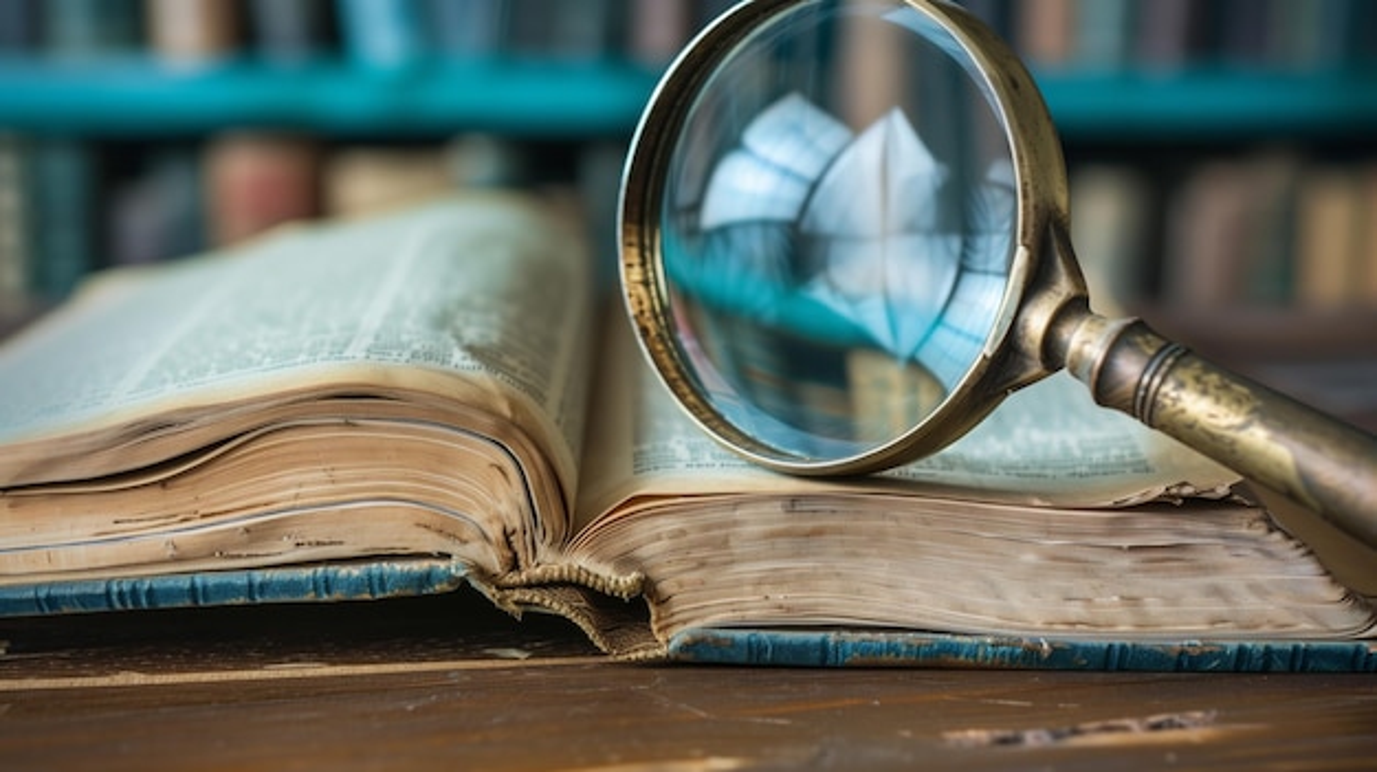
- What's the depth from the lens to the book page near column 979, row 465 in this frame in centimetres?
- 46.8 centimeters, roughly.
